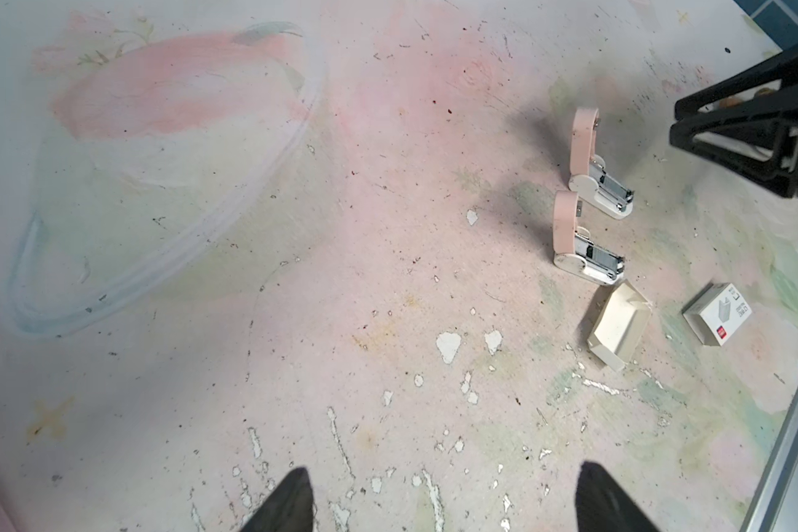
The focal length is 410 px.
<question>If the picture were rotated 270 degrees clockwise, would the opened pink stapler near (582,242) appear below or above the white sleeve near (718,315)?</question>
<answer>below</answer>
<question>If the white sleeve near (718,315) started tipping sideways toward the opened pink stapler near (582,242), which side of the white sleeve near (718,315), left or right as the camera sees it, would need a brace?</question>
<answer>left</answer>
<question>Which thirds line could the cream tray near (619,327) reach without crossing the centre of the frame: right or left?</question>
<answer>right</answer>
